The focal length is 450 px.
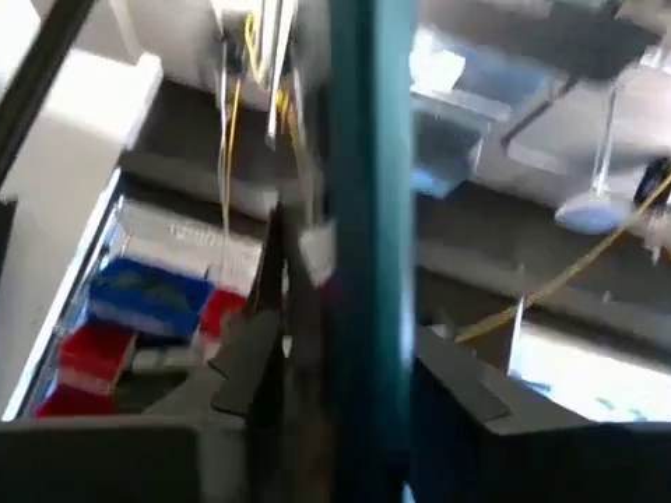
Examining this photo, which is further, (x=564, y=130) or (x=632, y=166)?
(x=632, y=166)

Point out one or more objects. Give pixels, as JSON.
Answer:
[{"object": "slab", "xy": [371, 168]}]

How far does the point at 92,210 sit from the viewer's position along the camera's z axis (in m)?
2.87

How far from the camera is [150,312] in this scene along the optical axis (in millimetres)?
2371

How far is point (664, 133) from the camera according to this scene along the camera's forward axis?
2568mm

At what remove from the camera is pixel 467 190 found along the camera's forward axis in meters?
3.49

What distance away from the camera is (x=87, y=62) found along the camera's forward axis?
2.99 meters

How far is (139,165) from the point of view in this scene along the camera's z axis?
10.095 feet

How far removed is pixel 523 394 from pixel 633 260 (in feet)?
14.29

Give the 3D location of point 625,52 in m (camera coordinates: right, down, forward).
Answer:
(1.136, -0.784, 1.864)

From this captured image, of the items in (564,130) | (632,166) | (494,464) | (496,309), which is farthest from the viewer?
(496,309)

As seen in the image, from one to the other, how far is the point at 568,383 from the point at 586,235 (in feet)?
3.78

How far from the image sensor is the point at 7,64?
8.862ft

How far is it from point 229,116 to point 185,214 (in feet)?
2.57

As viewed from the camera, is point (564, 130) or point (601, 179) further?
point (601, 179)

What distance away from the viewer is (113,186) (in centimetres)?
302.5

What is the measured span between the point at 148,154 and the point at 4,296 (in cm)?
130.8

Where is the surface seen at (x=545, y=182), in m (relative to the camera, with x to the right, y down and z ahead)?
(1.402, -0.465, 3.148)
